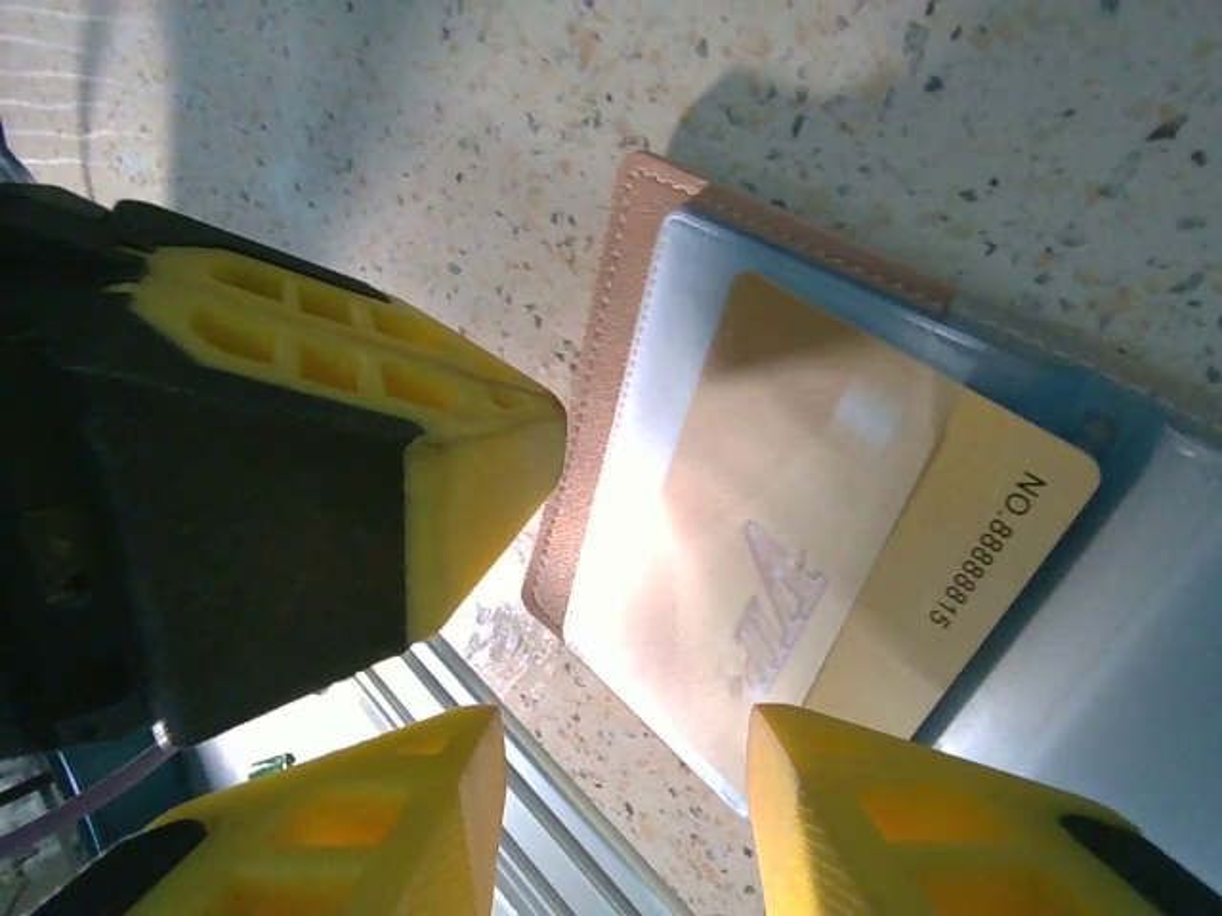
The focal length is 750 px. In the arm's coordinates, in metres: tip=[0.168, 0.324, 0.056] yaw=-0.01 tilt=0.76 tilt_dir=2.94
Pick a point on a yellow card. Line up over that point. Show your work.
Yellow card: pixel (860, 554)
Where the gripper would land: (779, 630)
Offset right in the image ≈ 0.012 m
Offset up in the image ≈ 0.017 m
Image right, in the arm's axes = (cos(yaw), sin(yaw)) = (cos(-0.01), sin(-0.01)) = (1.000, -0.010)
Image up, in the arm's axes = (-sin(yaw), cos(yaw)) = (0.010, 1.000)
Move = offset right × image right + offset up × image up = 0.012 × (1.000, -0.010) + 0.017 × (0.010, 1.000) = (0.012, 0.017) m
Target = tip + move = (0.168, 0.324) + (0.012, 0.017) = (0.180, 0.341) m
Length of the move = √(0.012² + 0.017²) = 0.021 m
Lined up to begin with (within 0.02 m)? 0.021 ≥ 0.02, so no
